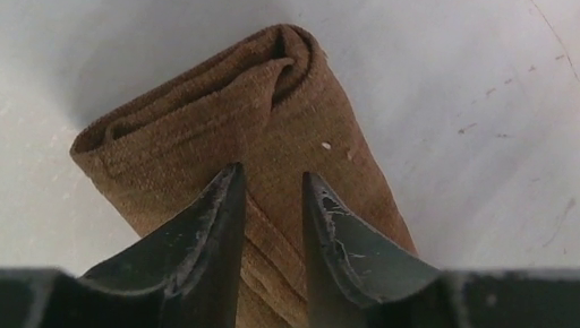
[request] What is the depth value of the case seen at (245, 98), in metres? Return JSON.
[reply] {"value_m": 0.146}
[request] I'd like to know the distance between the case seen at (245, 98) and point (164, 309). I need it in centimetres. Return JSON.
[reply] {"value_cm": 10.1}
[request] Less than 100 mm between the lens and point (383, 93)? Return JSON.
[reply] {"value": false}
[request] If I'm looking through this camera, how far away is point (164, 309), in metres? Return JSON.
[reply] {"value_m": 0.051}
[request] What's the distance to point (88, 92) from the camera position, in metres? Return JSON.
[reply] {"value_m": 0.142}
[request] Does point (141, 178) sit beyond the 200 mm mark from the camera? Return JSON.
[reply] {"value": false}
